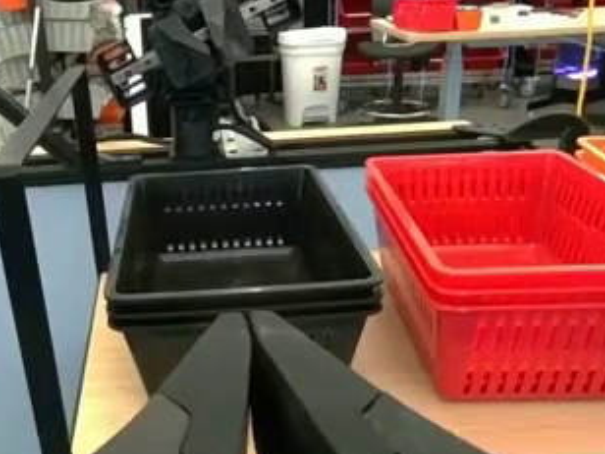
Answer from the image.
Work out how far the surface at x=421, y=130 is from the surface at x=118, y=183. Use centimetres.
38.2cm
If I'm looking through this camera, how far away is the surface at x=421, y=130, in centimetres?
83.2cm
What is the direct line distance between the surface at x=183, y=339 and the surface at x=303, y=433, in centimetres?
18.7cm
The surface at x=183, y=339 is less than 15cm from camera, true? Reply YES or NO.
NO
